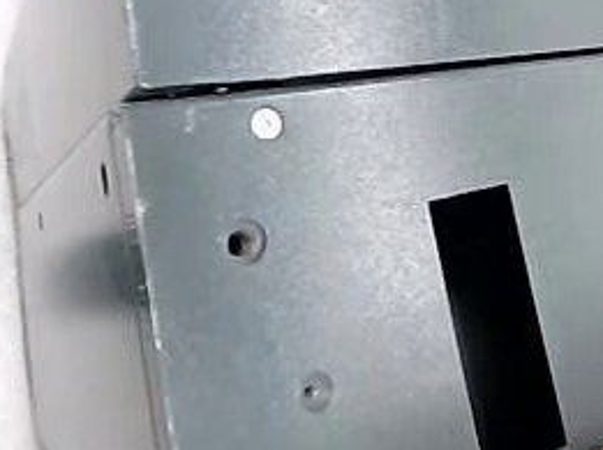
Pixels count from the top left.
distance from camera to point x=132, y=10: 24.6 cm
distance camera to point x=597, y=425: 28.8 cm
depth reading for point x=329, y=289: 26.3 cm
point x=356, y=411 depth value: 26.3 cm
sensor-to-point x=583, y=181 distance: 29.7 cm
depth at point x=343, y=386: 26.3 cm
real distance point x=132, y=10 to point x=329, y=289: 11.6 cm
